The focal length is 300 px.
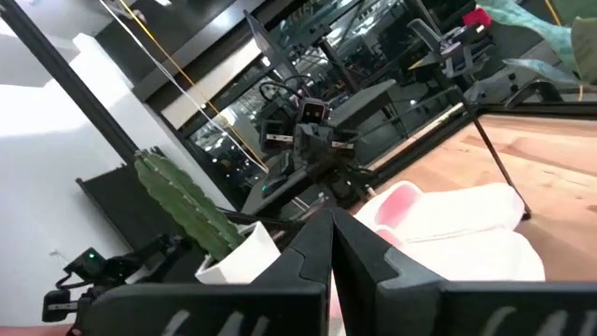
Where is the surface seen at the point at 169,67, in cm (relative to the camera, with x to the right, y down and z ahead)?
(-156.2, -117.2, 349.1)

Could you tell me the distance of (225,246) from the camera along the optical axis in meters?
0.526

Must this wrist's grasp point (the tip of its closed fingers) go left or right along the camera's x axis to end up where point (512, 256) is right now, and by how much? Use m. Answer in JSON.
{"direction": "right", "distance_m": 0.144}

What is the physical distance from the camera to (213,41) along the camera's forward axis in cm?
342.6

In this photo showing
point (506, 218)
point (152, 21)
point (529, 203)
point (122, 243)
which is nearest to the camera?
point (506, 218)

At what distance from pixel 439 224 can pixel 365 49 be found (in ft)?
11.893

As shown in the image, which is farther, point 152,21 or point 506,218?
point 152,21

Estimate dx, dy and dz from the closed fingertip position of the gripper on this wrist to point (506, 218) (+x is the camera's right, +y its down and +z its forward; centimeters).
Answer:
(16.9, 2.6, 15.6)

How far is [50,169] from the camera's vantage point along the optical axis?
9.205 feet

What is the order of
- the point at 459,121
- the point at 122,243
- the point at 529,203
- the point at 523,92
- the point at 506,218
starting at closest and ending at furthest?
the point at 506,218
the point at 529,203
the point at 523,92
the point at 459,121
the point at 122,243

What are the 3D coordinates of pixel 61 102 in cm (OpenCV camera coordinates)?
(-263.4, -71.9, 324.1)

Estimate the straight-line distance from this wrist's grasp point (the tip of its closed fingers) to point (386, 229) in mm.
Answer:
230

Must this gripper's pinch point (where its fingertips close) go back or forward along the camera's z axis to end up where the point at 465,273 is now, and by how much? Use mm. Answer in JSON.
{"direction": "forward", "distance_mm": 114}

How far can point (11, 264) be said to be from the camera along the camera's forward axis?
2.289 metres

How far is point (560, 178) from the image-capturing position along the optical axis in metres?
0.370

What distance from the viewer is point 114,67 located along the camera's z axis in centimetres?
351.0

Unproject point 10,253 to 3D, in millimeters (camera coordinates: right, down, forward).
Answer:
(-2258, 654, 2306)

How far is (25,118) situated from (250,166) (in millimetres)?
2254

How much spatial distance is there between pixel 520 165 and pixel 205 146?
365.1 centimetres

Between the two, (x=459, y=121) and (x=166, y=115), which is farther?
(x=166, y=115)

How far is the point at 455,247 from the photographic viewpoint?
10.45 inches

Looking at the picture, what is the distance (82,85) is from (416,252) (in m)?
0.781

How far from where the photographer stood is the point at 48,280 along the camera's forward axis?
239.7 cm

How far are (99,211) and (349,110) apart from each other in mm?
2843

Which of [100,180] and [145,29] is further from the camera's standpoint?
[145,29]

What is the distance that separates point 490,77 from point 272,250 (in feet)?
12.144

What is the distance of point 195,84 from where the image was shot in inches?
140.34
